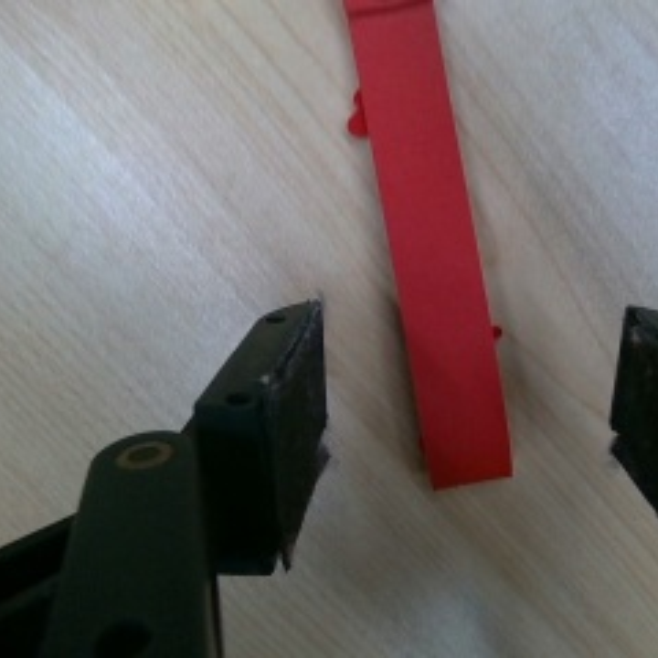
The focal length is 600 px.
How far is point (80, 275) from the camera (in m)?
0.13
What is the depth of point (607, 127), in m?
0.12
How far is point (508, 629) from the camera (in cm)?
13.6
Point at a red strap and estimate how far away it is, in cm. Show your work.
Location: (434, 206)
Endpoints: (389, 246), (472, 229)
Size in pixels = √((472 − 389)² + (246 − 229)²) = 85 px
Physical size ≈ 1.7 cm
Depth = focal length × physical size ÷ size in pixels = 600 × 1.7 ÷ 85 = 12.0 cm
